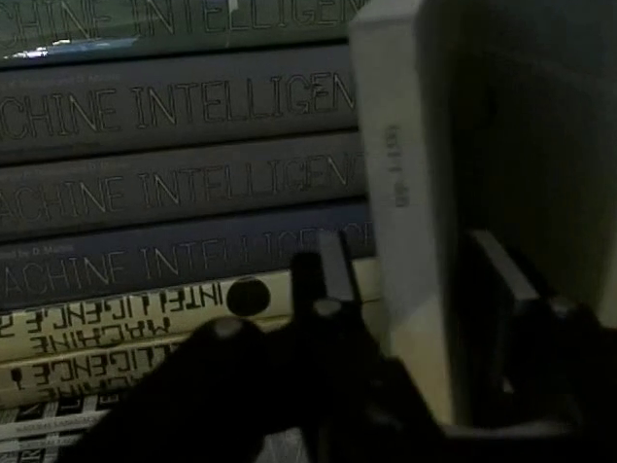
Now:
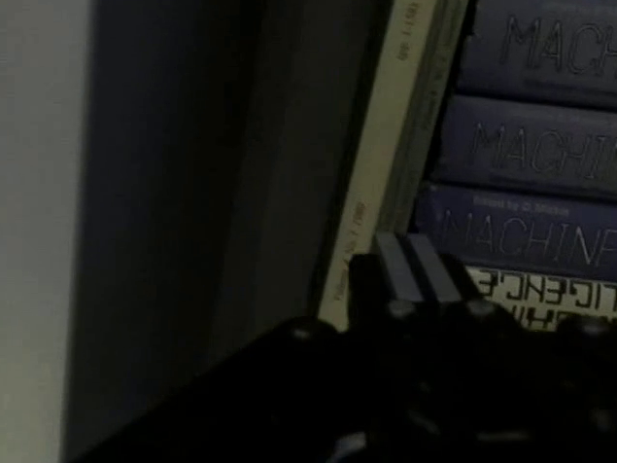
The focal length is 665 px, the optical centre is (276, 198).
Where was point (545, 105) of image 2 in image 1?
[9, 167]
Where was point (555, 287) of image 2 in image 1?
[92, 308]
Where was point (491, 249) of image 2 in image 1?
[22, 293]
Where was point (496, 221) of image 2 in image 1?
[15, 269]
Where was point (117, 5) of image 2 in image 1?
out of view
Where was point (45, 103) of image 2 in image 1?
out of view
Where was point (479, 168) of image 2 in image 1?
out of view
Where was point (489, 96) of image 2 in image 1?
out of view
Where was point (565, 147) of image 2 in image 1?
[42, 197]
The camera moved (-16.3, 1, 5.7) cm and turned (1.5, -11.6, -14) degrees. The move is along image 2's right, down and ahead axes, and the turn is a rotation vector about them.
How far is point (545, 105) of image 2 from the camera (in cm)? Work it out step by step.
Match in image 1: (9, 167)
Lens distortion: small
Corrected for the turn = (9, 167) rotated by (-1.5, 11.6, 14) degrees = (167, 141)
Parallax in x = 167 - 545 = -378 px
Pixels from centre = 167 - 276 = -109 px
Depth = (focal length * move right - pixels from centre * move ahead) / parallax = (665 * (-16.3) - (-109) * 5.7) / (-378) = (-10839.5 - (-621.3)) / (-378) = -10218.2 / (-378) = 27.0 cm
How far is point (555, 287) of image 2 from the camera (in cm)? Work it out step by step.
Match in image 1: (92, 308)
Lens distortion: small
Corrected for the turn = (92, 308) rotated by (-1.5, 11.6, 14) degrees = (207, 291)
Parallax in x = 207 - 555 = -348 px
Pixels from centre = 207 - 276 = -69 px
Depth = (focal length * move right - pixels from centre * move ahead) / parallax = (665 * (-16.3) - (-69) * 5.7) / (-348) = (-10839.5 - (-393.3)) / (-348) = -10446.2 / (-348) = 30.0 cm
